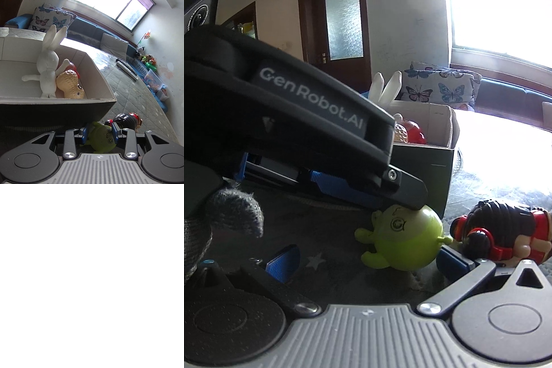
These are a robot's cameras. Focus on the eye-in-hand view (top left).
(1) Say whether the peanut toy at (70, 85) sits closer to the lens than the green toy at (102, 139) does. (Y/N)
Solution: N
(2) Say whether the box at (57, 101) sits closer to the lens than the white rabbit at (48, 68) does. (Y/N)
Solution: Y
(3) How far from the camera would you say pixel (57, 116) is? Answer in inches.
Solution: ~5.7 inches
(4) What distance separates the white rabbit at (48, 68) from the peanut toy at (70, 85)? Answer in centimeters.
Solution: ~6.0 centimeters
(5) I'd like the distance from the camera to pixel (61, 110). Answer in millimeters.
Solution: ~135 millimeters
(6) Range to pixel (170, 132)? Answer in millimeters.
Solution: ~369 millimeters
